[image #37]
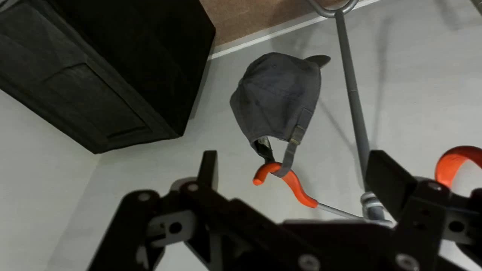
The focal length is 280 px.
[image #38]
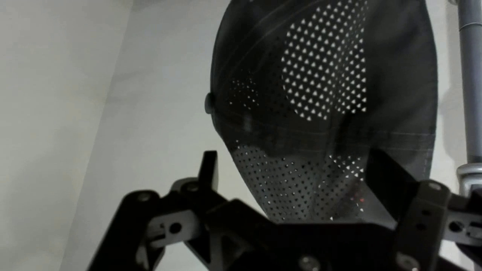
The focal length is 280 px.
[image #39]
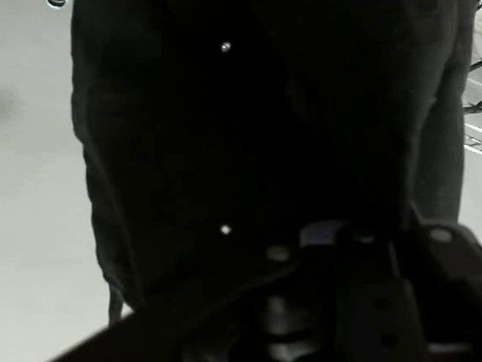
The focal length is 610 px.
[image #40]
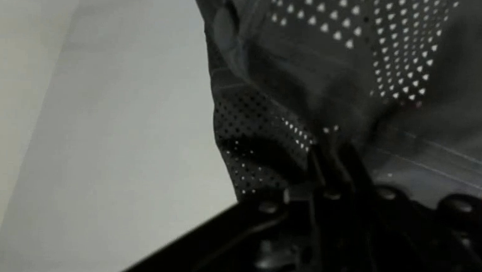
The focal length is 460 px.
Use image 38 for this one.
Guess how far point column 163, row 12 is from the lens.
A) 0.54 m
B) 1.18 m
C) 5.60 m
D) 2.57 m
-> B
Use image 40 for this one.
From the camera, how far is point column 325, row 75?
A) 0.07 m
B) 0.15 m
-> B
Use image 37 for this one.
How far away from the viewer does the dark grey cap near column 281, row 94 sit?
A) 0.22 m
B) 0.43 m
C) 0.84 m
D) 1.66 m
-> B
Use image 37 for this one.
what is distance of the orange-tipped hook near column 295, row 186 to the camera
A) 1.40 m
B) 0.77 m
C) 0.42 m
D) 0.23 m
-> C
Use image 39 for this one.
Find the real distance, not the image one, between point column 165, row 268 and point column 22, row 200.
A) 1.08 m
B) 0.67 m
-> B
